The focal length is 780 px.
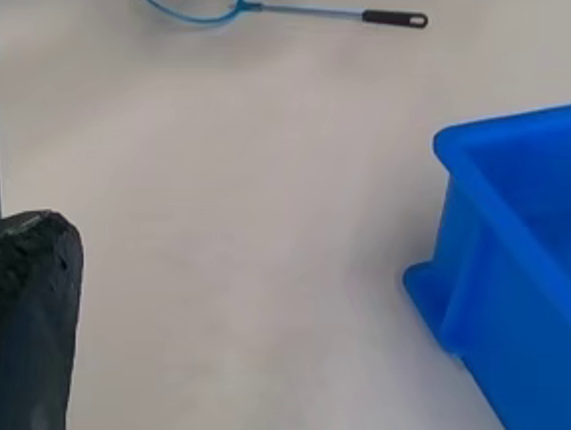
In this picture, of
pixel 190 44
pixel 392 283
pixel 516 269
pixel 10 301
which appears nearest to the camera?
pixel 10 301

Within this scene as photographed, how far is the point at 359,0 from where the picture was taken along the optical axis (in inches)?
19.04

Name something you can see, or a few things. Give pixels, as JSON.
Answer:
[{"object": "net", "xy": [243, 2]}]

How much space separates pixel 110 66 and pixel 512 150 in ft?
0.762

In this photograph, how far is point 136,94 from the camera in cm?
39.9

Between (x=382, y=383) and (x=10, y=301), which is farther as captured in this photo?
(x=382, y=383)

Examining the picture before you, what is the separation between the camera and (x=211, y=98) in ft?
1.319

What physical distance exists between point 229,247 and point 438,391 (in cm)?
10.4

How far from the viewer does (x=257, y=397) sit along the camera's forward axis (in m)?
0.282

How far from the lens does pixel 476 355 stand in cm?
28.3

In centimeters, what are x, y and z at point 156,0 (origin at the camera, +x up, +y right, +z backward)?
(12.9, -7.8, -46.4)

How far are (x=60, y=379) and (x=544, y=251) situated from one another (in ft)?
0.600

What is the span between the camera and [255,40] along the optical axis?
442 millimetres

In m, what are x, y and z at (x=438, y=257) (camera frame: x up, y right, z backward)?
(-0.016, 0.058, -0.297)

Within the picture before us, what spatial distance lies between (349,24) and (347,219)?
6.46 inches

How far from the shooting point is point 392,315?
0.310 metres

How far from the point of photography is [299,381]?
0.943 feet

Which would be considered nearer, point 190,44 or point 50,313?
point 50,313
